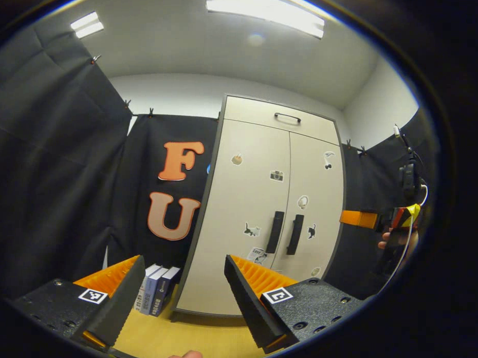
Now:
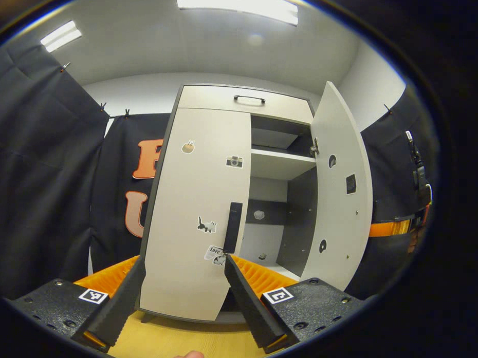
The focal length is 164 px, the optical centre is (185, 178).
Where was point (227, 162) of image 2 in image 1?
[271, 176]
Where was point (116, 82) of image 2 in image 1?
[135, 79]
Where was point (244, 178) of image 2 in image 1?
[284, 190]
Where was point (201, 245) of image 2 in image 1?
[245, 247]
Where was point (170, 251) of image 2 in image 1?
[217, 254]
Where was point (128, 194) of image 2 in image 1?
[152, 195]
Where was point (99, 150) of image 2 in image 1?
[122, 148]
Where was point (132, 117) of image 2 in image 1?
[157, 117]
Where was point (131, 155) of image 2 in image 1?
[156, 156]
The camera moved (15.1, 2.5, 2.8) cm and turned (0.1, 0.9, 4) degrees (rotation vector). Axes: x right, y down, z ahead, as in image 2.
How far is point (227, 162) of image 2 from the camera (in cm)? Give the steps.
Match in image 1: (271, 176)
Lens distortion: too large to triangulate
Estimated depth ~ 46.7 cm
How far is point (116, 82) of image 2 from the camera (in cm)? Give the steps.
Match in image 1: (135, 79)
Lens distortion: too large to triangulate
Estimated depth ~ 200.3 cm
